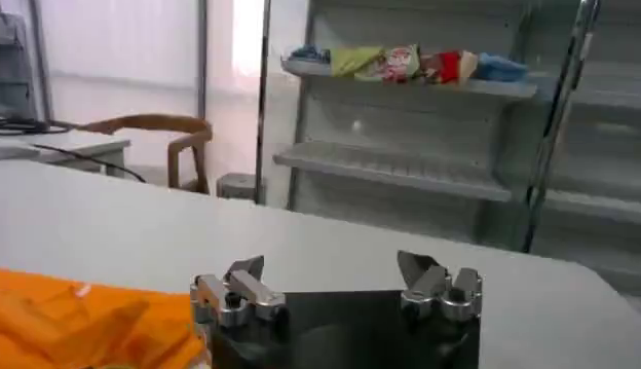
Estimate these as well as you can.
Q: Along the viewing direction, how far away is the point at (261, 71)?
A: Estimated at 3.9 ft.
Q: Is the point at (596, 24) or is the point at (295, 123) the farther one from the camera?
A: It's the point at (295, 123).
Q: What distance separates the point at (295, 123) from the point at (261, 71)?
A: roughly 1.4 ft
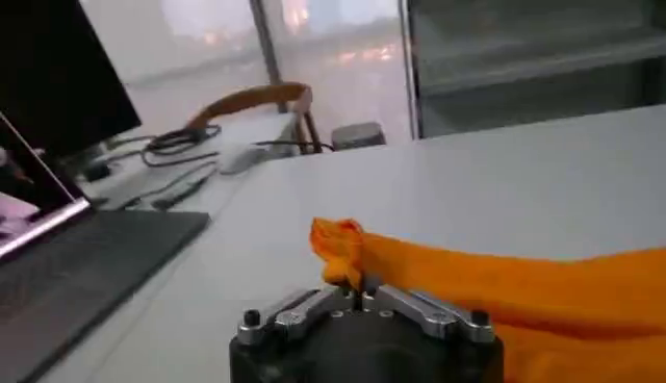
Q: Along the viewing direction, how far away is the point at (238, 168)?
A: Estimated at 2.2 ft.
Q: Is the point at (54, 152) or is the point at (454, 26) the farther one from the camera?
A: It's the point at (454, 26).
Q: What distance separates the point at (454, 26) from the point at (54, 152)?
A: roughly 4.7 ft
